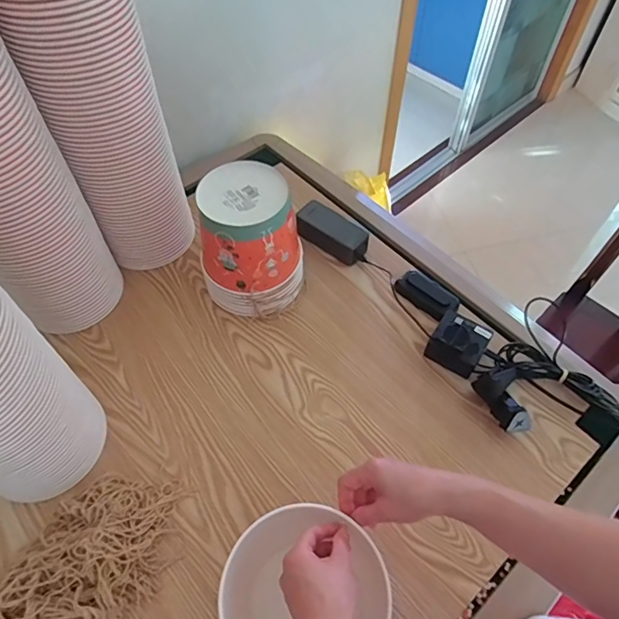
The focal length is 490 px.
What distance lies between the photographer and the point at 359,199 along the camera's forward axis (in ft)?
3.163

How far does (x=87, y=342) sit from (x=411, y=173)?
1.850m

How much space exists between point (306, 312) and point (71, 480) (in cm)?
41.1

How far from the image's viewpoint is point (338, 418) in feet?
2.330

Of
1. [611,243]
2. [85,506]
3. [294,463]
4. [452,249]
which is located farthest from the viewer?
[452,249]

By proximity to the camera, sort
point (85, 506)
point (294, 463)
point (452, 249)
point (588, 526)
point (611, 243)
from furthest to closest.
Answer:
point (452, 249), point (611, 243), point (294, 463), point (85, 506), point (588, 526)

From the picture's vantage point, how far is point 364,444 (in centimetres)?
68.9

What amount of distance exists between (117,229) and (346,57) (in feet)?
2.862

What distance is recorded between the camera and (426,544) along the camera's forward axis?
0.621m

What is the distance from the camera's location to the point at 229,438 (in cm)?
69.1

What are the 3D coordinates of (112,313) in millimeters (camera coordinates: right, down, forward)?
(-324, 7, 810)

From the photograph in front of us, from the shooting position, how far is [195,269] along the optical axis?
859 mm

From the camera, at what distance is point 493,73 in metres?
2.101

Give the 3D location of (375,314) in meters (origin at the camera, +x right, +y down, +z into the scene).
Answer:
(0.109, 0.008, 0.814)

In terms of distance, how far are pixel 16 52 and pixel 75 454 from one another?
0.476 meters

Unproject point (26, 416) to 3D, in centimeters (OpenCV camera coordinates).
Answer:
(-29.7, 11.2, 51.7)

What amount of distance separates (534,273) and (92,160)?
1.940 m

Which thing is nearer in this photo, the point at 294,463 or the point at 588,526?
the point at 588,526

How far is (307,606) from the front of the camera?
1.396 ft

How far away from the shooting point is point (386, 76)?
139.9 cm

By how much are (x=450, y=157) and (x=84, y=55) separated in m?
1.997

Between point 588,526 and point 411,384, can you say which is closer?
point 588,526

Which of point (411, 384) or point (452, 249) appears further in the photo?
point (452, 249)
